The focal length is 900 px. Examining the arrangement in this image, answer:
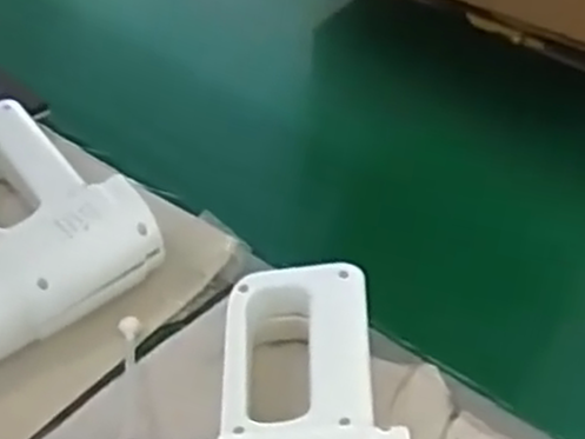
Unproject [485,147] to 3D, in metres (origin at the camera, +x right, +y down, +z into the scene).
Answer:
(0.192, -0.069, 0.935)

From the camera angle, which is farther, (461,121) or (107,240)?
(461,121)

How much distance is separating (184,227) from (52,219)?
0.10 meters

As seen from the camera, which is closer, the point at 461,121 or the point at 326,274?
the point at 326,274

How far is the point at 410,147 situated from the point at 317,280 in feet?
1.35

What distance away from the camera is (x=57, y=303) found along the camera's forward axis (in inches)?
22.30

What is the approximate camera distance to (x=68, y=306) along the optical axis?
0.57 meters

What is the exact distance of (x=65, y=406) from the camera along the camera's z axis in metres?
0.55

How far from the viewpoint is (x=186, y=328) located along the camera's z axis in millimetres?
604

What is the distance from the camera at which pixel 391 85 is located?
962 mm

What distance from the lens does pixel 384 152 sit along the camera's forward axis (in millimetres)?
950

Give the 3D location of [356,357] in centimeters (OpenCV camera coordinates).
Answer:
(3.7, 8.2, 53.0)

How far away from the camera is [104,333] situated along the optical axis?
585 mm

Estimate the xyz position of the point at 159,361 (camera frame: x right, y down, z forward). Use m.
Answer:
(-0.087, 0.093, 0.579)

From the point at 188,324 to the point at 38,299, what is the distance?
4.20 inches

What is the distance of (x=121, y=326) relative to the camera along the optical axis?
0.59 metres

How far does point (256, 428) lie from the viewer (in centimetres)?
49.2

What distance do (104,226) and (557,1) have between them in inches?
17.87

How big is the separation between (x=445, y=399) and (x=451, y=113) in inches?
17.57

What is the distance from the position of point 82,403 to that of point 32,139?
0.21 meters
